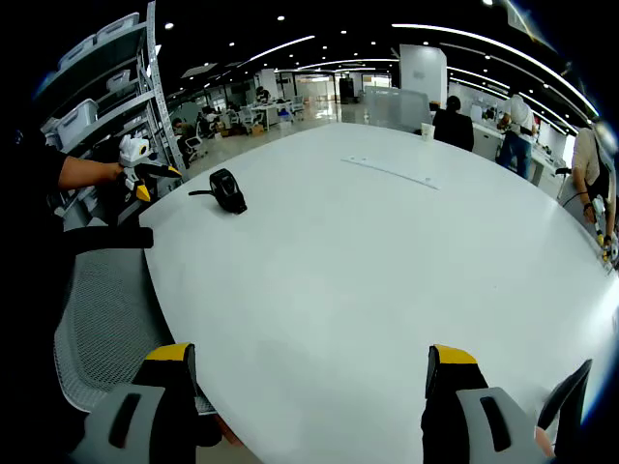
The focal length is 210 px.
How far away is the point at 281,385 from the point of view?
0.568 ft

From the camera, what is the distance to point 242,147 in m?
3.339

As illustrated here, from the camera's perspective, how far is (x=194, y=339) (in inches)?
8.38

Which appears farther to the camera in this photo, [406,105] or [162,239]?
[406,105]

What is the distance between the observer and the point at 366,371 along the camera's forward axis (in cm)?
17.6

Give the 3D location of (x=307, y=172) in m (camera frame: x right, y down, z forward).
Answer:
(-0.013, -0.188, 0.499)

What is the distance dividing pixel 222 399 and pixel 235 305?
0.407 feet

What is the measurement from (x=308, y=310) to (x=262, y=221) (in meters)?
0.200

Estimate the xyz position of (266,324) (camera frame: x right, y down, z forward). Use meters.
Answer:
(-0.054, 0.092, 0.226)

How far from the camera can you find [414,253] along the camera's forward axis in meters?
0.277

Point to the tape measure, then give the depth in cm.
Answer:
[227, 188], 38.2 cm

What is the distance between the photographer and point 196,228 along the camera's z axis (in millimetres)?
384

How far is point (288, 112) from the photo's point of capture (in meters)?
4.007

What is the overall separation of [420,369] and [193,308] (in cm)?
29.7

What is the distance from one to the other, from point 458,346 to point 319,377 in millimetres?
163

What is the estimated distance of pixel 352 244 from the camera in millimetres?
305

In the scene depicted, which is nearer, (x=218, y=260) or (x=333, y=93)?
(x=218, y=260)
